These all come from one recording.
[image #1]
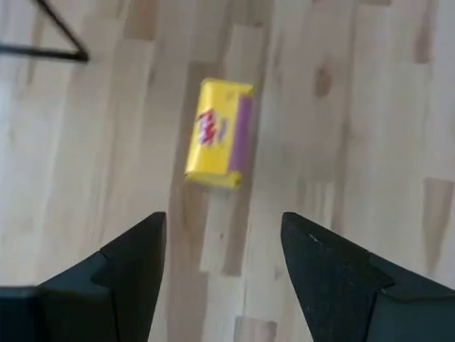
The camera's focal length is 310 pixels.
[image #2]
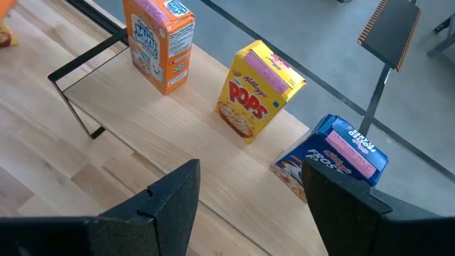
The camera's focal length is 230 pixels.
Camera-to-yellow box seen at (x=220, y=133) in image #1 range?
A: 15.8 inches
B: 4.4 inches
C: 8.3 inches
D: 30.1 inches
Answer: C
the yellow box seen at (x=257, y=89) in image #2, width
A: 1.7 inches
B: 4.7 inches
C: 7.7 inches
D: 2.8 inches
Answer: D
